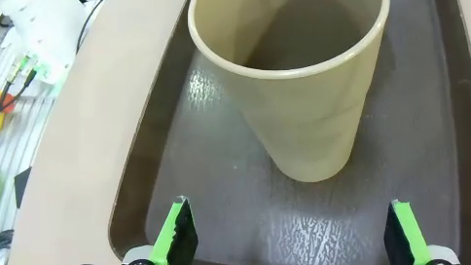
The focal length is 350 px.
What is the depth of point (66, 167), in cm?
31.4
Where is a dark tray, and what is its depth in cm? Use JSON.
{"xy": [269, 225], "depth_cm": 25.7}
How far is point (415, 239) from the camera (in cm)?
10.9
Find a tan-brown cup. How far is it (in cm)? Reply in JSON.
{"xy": [286, 18], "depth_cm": 21.0}
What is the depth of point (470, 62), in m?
0.274
